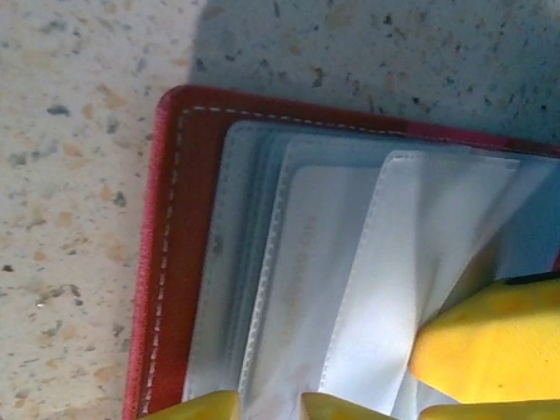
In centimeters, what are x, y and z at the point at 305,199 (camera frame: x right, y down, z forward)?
(0.5, -0.2, 9.4)

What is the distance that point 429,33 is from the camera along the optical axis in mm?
110

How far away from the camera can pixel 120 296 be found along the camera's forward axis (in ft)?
0.28

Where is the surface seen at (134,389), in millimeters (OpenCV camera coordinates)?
(-27, 33, 88)

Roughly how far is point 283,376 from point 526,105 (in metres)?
0.10

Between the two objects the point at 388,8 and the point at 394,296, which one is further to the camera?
the point at 394,296

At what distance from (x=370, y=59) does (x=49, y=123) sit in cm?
6.4

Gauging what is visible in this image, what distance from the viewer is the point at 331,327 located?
0.366 feet

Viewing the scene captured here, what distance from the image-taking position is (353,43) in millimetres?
99

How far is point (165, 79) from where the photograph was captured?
0.08 meters

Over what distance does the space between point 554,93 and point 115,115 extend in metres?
0.13

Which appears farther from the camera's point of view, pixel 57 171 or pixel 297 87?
pixel 297 87

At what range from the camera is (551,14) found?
13.4cm

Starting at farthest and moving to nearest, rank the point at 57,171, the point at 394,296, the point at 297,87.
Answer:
the point at 394,296, the point at 297,87, the point at 57,171

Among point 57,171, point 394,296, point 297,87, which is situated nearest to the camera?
point 57,171

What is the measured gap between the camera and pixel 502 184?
136 millimetres

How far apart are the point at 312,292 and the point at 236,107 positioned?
0.04 metres

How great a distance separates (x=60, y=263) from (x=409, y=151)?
74 millimetres

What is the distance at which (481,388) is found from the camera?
136mm

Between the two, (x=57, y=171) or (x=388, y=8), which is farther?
(x=388, y=8)

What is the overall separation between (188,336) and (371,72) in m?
0.07

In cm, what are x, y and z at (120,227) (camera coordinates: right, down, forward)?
(-2.7, 0.3, 8.3)

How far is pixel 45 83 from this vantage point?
7.0 cm
